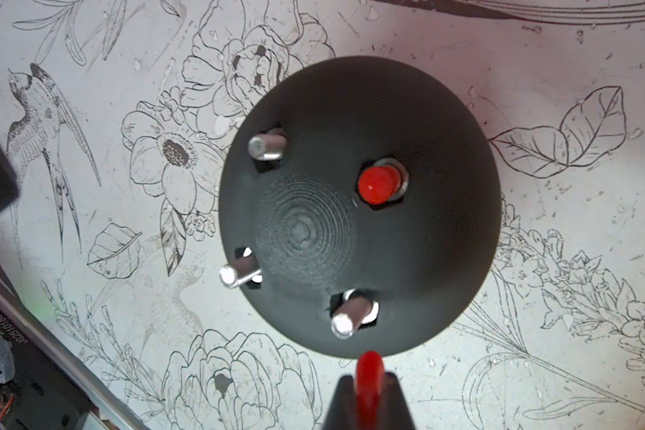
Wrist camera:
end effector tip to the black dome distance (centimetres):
4
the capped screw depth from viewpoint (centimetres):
11
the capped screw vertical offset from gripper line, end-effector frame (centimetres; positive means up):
3
